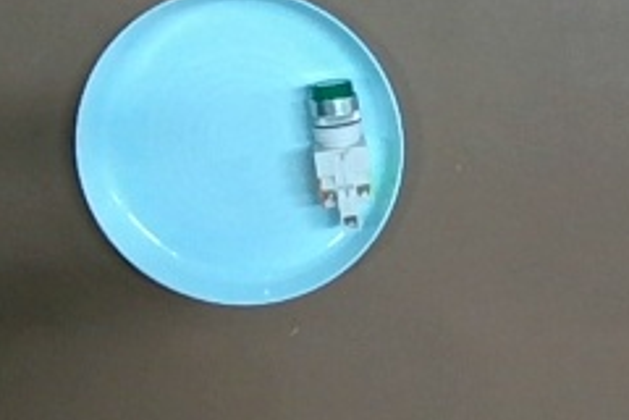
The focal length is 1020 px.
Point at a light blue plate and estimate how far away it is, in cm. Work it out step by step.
Position in the image: (197, 182)
Endpoints: (77, 145), (402, 145)
Size in the image = 402 − 77 = 325 px
True size ≈ 18.4 cm
Depth = focal length × true size ÷ size in the image = 1020 × 18.4 ÷ 325 = 57.7 cm
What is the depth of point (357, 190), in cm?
56.0
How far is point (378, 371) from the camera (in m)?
0.62
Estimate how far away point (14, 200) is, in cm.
59.3
